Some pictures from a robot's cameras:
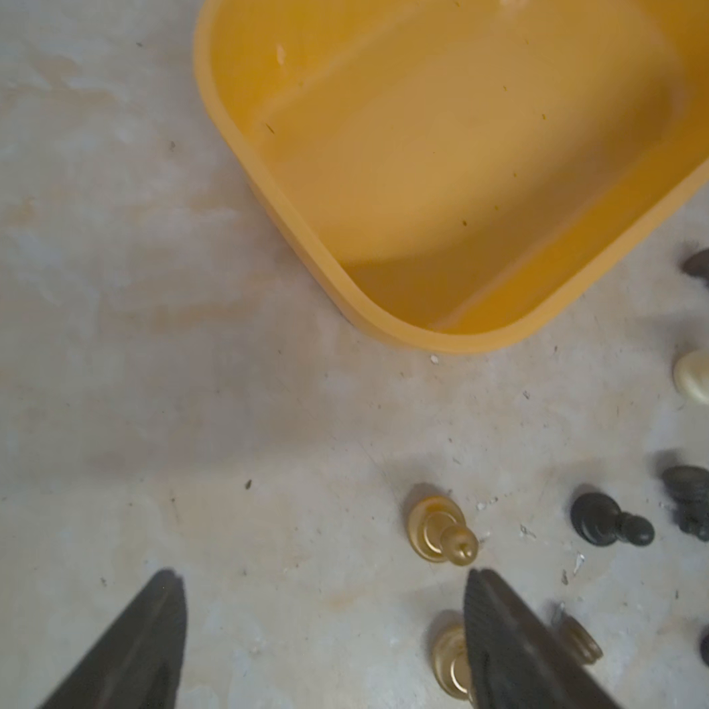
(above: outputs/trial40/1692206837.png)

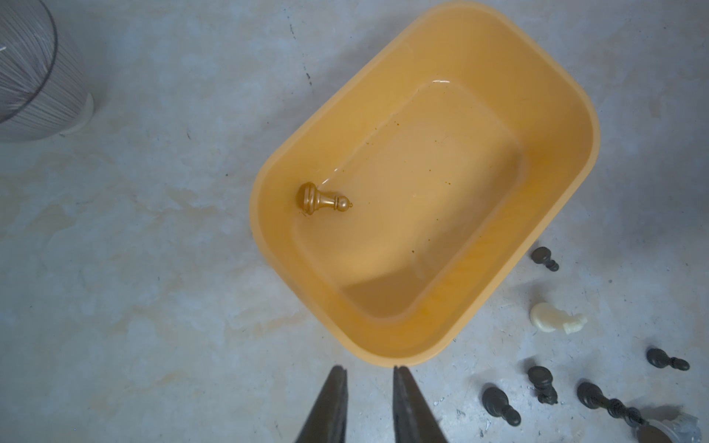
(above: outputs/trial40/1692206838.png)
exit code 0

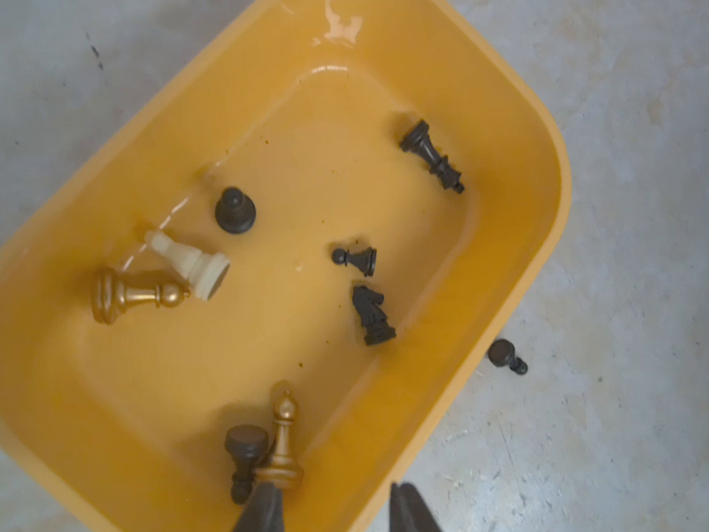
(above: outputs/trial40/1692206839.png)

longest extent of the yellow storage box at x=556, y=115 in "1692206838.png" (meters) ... 0.241
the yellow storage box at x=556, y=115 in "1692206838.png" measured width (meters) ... 0.163
